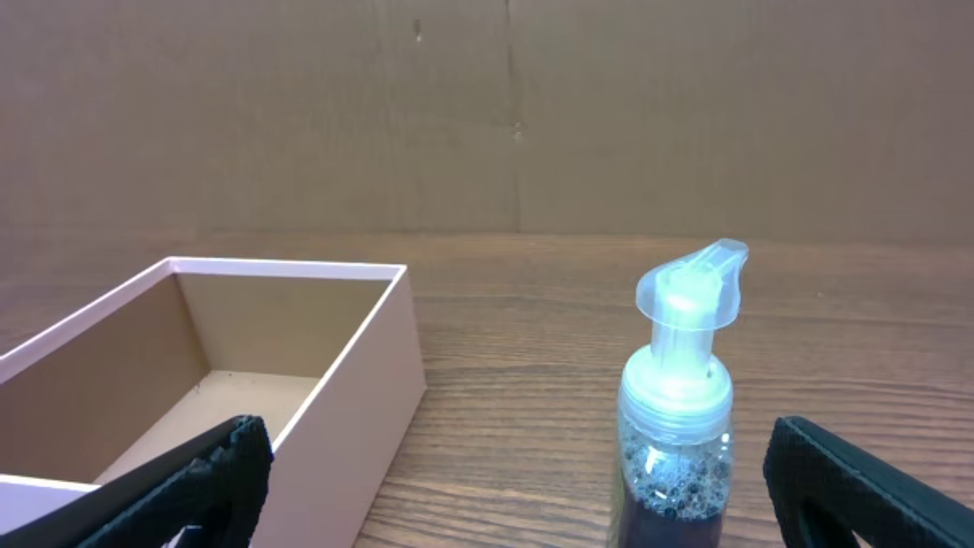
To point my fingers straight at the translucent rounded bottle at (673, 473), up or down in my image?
Down.
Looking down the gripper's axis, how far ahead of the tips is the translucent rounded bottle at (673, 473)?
About 6.5 cm.
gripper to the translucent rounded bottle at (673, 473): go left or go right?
Right.
